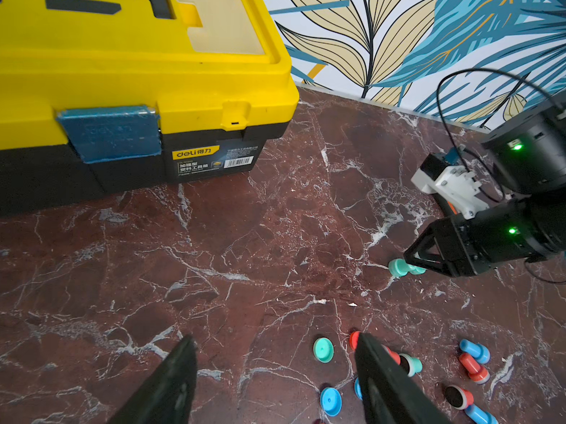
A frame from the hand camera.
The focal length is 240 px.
the blue cap at (331, 400) lateral side relative to the gripper:
Right.
the blue cap at (331, 400) depth along approach from the gripper tips:
0.10 meters.
